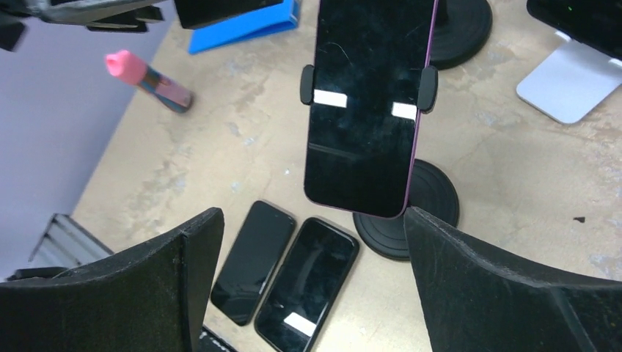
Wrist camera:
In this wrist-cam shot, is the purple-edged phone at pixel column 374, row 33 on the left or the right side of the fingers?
Right

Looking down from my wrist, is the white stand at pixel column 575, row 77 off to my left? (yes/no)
No

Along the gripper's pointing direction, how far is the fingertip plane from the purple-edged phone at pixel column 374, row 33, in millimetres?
Approximately 103 mm

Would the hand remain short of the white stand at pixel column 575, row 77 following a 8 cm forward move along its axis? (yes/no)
Yes

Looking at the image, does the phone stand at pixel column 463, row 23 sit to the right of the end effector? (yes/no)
Yes

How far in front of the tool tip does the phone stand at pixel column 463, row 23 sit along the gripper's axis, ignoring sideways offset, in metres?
Approximately 0.287 m

